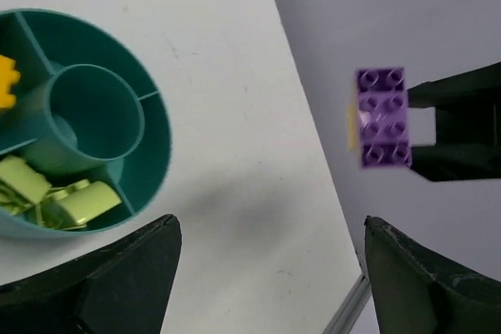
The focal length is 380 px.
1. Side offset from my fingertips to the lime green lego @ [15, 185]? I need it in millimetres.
Left 161 millimetres
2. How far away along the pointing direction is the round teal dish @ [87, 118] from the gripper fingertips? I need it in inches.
Roughly 5 inches
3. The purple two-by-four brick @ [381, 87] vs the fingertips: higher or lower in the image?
Higher
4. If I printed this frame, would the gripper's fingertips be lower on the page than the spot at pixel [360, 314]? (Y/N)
N
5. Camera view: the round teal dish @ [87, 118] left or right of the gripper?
Left
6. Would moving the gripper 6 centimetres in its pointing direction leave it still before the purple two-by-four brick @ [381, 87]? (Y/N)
Y
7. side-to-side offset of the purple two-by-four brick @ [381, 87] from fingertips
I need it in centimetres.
Right 7 centimetres
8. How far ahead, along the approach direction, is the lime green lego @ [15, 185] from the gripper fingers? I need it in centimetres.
Roughly 6 centimetres
